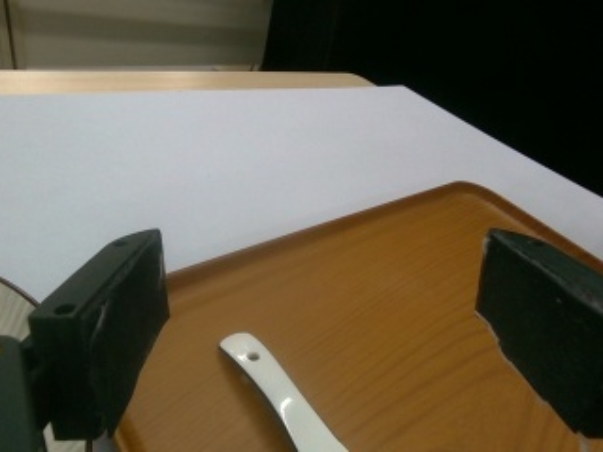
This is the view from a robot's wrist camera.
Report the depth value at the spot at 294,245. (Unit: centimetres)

26.0 centimetres

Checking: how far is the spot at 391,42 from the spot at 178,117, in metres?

1.164 metres

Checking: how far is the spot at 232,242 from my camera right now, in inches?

10.0 inches

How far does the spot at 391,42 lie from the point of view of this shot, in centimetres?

133.4 centimetres

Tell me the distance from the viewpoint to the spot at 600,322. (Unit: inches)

2.5 inches

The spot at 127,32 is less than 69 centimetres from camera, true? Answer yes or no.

no

